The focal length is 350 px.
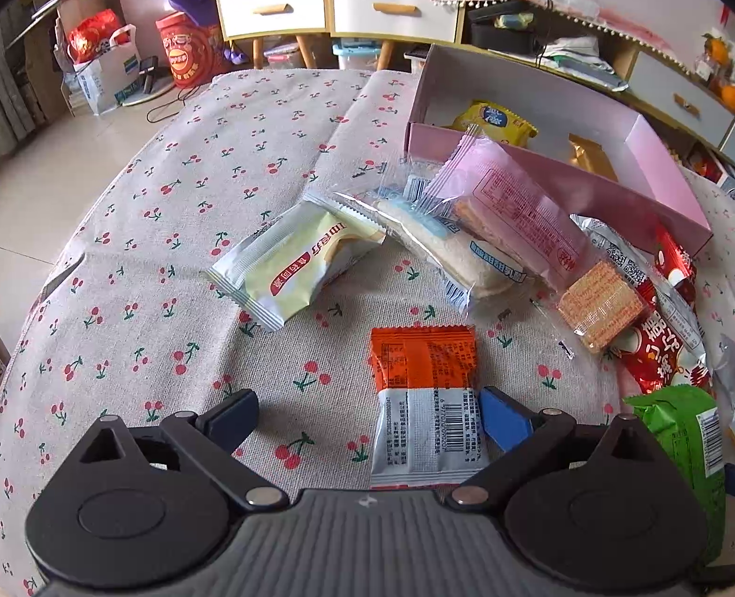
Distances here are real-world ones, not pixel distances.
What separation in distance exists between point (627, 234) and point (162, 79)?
1707 millimetres

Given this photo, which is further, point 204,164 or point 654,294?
point 204,164

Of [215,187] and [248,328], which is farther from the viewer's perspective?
[215,187]

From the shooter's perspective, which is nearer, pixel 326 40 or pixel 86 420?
pixel 86 420

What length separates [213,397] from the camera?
0.487 ft

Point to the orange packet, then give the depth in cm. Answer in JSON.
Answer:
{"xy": [426, 402], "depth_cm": 14.1}

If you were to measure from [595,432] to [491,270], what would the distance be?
0.098 metres

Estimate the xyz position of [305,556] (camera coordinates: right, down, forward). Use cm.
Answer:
(-1.0, 4.0, 4.3)

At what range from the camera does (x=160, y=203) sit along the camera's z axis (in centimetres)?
22.3

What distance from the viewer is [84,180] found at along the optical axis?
846mm

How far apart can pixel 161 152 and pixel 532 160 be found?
30.2 centimetres

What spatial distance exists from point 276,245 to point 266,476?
114mm

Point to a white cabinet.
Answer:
(299,14)

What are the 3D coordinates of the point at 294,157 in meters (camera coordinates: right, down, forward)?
(-0.055, -0.106, 0.244)

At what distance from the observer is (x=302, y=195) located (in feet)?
0.729

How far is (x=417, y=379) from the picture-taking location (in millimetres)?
146

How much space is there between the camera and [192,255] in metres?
0.196

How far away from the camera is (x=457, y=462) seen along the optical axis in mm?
129

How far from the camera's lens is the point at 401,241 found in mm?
181
